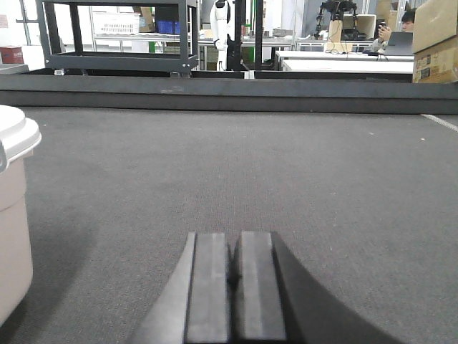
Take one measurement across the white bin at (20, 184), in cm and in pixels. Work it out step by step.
Actual size ≈ 15.0 cm
Opposite edges: (20, 110), (20, 300)
Size in the image = 300 − 110 = 190 px
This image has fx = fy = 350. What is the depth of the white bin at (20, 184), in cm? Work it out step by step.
Distance = focal length × actual size / size in the image = 350 × 15.0 / 190 = 27.6 cm
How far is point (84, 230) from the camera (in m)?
0.407
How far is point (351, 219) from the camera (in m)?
0.429
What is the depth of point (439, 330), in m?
0.271
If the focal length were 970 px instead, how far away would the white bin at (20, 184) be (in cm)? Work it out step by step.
Distance = focal length × actual size / size in the image = 970 × 15.0 / 190 = 76.6 cm
